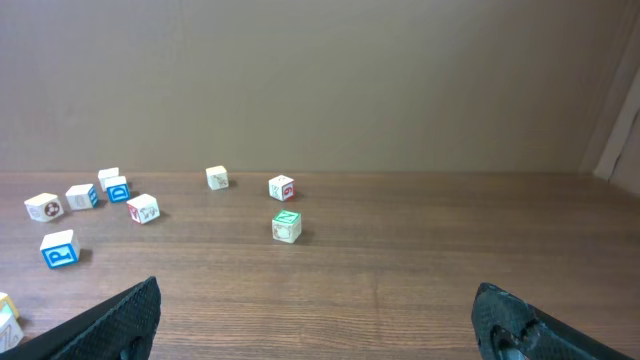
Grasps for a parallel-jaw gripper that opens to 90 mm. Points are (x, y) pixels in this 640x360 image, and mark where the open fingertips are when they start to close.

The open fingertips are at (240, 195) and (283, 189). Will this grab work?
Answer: No

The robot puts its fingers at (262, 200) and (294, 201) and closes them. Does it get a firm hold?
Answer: No

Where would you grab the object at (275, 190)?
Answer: [[265, 188], [298, 199]]

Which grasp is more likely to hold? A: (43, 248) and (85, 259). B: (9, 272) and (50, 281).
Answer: A

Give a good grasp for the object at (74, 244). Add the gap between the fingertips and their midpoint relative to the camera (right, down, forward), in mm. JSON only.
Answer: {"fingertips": [[37, 259], [89, 247]], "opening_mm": 53, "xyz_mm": [-310, 91, 394]}

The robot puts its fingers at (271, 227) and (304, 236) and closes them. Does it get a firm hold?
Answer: Yes

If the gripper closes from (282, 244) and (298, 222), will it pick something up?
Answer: Yes

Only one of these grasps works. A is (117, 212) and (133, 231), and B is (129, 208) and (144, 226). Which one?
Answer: B

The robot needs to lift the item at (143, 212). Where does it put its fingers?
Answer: [[126, 211], [162, 217]]

